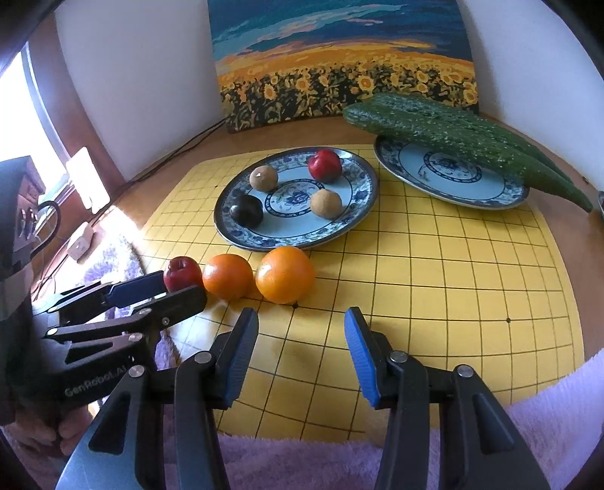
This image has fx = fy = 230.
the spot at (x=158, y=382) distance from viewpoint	6.0cm
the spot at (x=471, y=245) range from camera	13.9cm
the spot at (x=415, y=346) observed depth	11.0cm
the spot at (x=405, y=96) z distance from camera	21.2cm
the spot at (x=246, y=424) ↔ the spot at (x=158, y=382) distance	6.6cm
